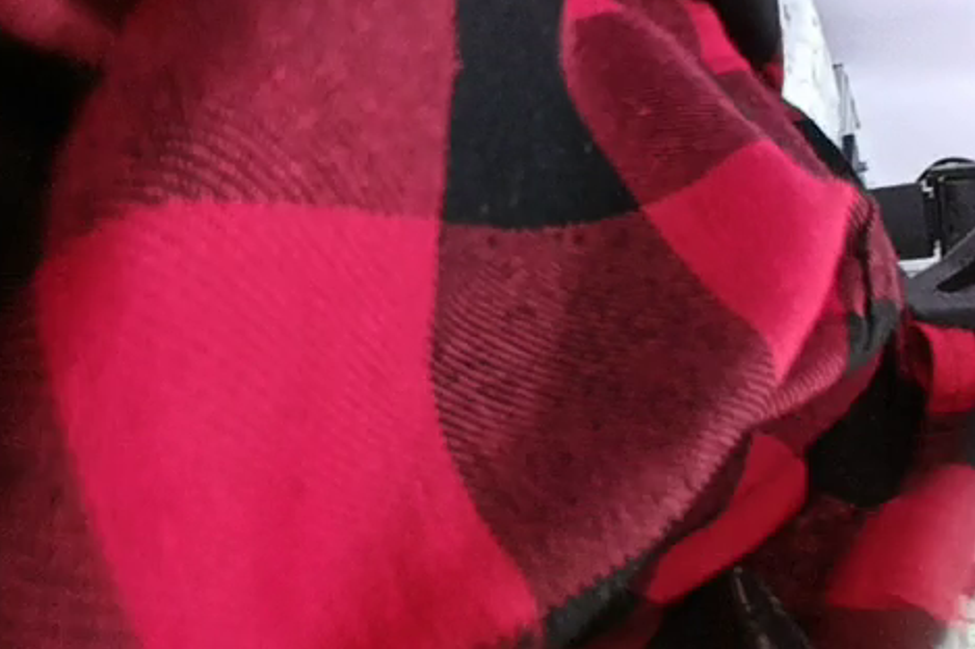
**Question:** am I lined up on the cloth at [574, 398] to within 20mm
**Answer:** No.

